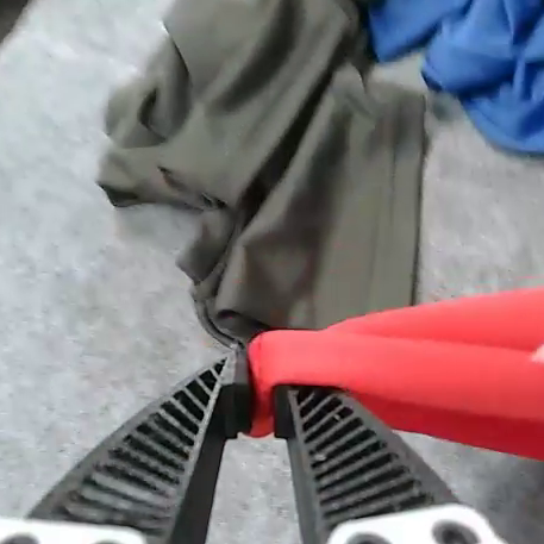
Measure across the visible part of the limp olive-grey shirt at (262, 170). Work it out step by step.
Actual size ≈ 14.7 cm
Opposite edges: (100, 170), (423, 170)
Size in pixels = 423 - 100 = 323 px
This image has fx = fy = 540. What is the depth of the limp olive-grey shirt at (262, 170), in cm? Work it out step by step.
Depth = focal length * actual size / size in pixels = 540 * 14.7 / 323 = 24.6 cm
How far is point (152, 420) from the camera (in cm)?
10.4
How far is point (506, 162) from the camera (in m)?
0.226
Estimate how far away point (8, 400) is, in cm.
25.4
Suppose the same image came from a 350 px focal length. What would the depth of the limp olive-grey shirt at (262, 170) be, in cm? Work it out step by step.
Depth = focal length * actual size / size in pixels = 350 * 14.7 / 323 = 15.9 cm
